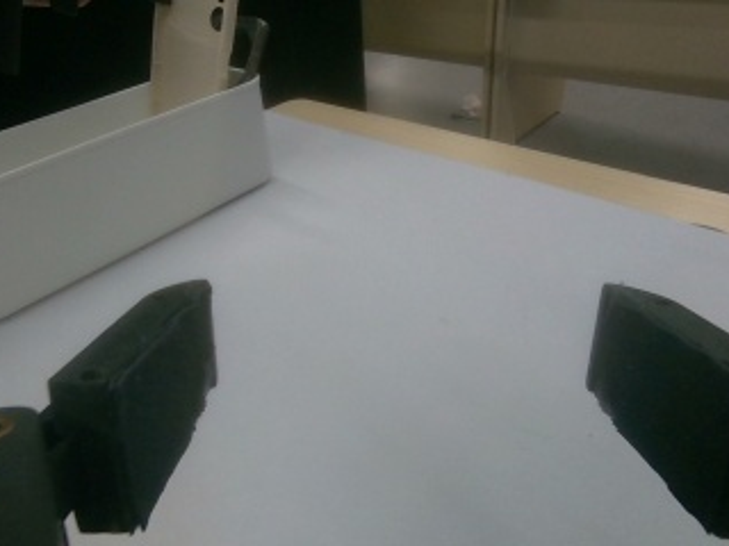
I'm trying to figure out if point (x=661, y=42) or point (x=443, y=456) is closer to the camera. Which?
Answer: point (x=443, y=456)
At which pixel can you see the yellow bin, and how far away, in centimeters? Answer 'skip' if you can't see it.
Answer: skip
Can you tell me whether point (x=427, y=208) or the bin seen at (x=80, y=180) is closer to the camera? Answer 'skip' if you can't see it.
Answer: the bin seen at (x=80, y=180)
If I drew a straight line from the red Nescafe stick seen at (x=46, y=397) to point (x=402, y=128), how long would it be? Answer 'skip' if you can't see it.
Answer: skip
